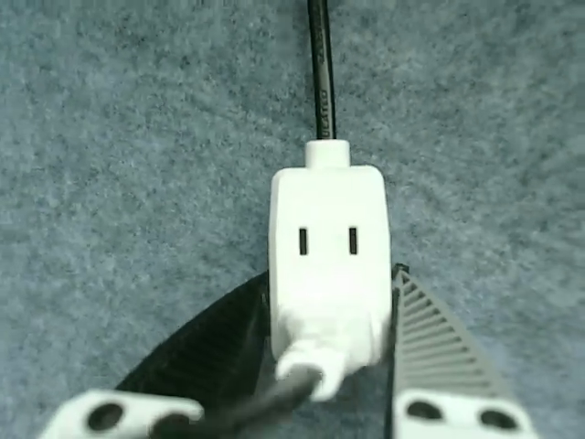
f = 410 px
### The point at column 26, row 324 and the point at column 216, row 281: which is further from the camera?
the point at column 26, row 324

### If you stretched a string from the point at column 104, row 307 straight to the socket block located at column 329, row 234, how long would it be?
0.091 m

### Tell me the distance between the camera and the point at column 104, row 307.
0.145 m

### Work out how far the socket block located at column 329, row 234 is from the camera's viewpoint.
0.100 m

